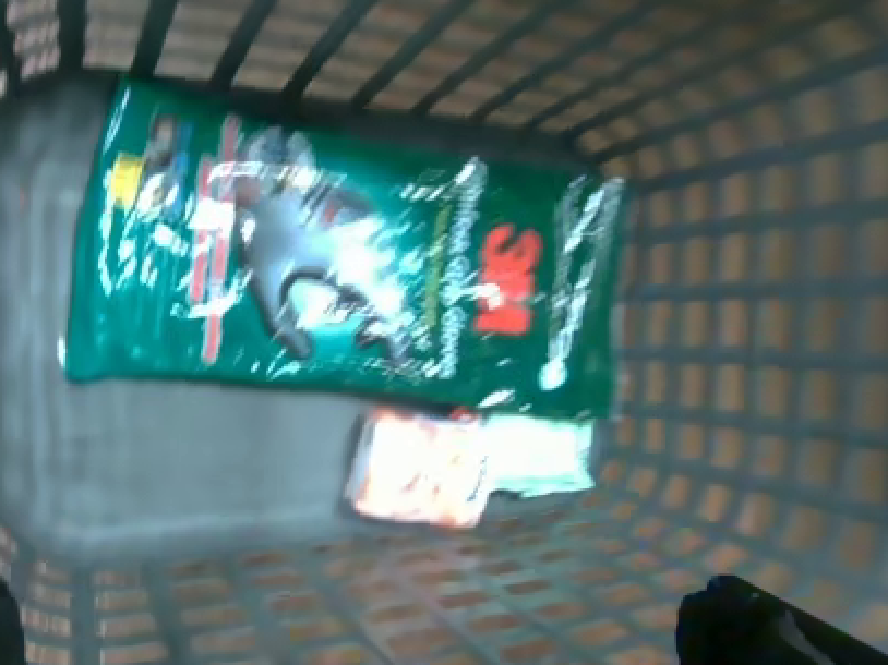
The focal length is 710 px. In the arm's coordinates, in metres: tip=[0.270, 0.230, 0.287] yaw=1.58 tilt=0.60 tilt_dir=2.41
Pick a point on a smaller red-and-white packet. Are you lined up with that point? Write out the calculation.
Smaller red-and-white packet: pixel (457, 461)
Spot straight below the gripper: (120, 419)
Error right in the picture ≈ 0.176 m
Error up in the picture ≈ -0.027 m
Picture right, in the arm's axes = (cos(yaw), sin(yaw)) = (cos(1.58), sin(1.58)) = (-0.009, 1.000)
Picture up, in the arm's axes = (-sin(yaw), cos(yaw)) = (-1.000, -0.009)
Move = error right × picture right + error up × picture up = 0.176 × (-0.009, 1.000) + (-0.027) × (-1.000, -0.009) = (0.025, 0.176) m
Goal = tip + move = (0.270, 0.230) + (0.025, 0.176) = (0.295, 0.406) m
Distance to move = √(0.025² + 0.176²) = 0.178 m
Lined up (within 0.02 m)? 0.178 ≥ 0.02, so no
